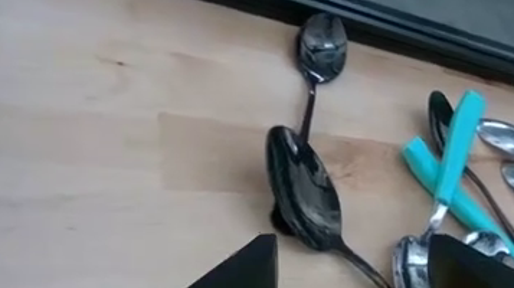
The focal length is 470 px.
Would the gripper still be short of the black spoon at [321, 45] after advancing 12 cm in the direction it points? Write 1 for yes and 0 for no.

1

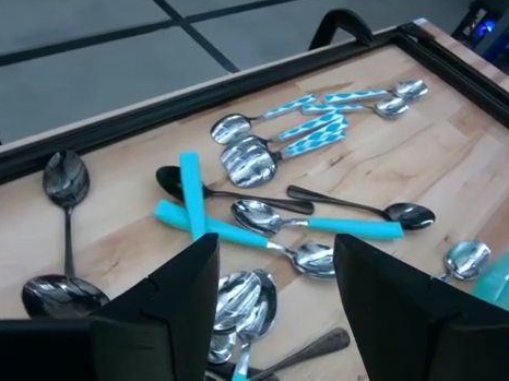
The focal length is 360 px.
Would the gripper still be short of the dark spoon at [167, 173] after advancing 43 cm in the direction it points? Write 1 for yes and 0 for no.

0

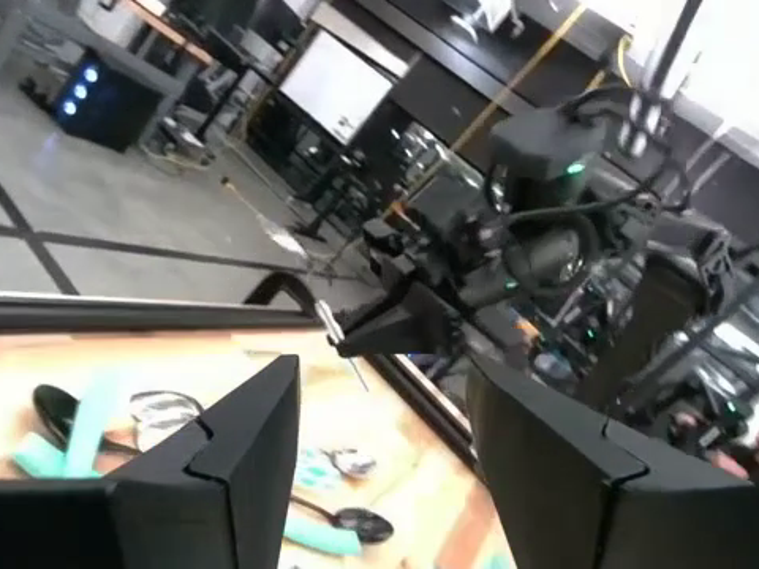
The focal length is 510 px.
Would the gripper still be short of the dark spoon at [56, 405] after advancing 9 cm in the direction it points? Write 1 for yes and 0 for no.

1

